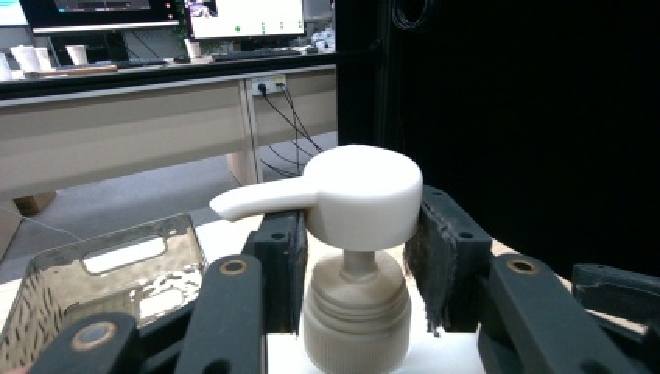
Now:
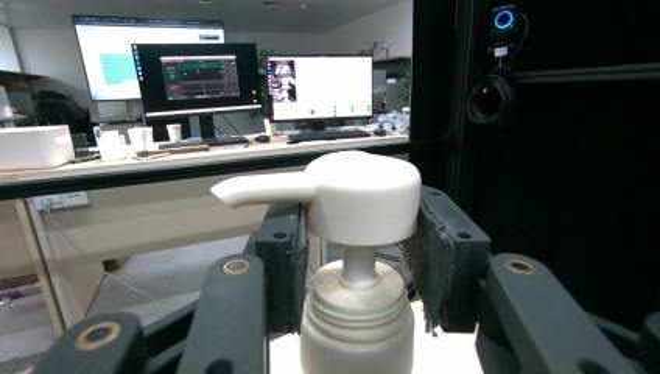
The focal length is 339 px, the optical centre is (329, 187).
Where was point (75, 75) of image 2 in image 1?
out of view
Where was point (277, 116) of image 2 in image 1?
[198, 33]
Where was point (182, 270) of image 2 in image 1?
[113, 209]
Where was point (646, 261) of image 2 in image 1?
[545, 155]
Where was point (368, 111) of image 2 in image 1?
[299, 28]
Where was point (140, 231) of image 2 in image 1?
[48, 165]
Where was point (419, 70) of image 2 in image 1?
out of view
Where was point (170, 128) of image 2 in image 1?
[71, 50]
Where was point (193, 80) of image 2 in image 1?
out of view
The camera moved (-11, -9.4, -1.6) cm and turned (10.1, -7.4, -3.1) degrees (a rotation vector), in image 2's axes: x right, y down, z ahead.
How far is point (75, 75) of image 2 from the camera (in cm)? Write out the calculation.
In image 1: out of view, so can't triangulate
Depth: about 434.4 cm
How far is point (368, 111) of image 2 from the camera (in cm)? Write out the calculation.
In image 1: (299, 28)
Lens distortion: small
Without the rotation = (299, 28) rotated by (-10.1, 7.4, 3.1) degrees = (350, 96)
Shift in x = 350 - 368 = -18 px
Pixels from centre = 350 - 329 = 21 px
Depth = (focal length * move right - pixels from centre * move ahead) / shift = (339 * (-11) - 21 * (-1.6)) / (-18) = (-3729 - (-33.6)) / (-18) = -3695.4 / (-18) = 205.3 cm
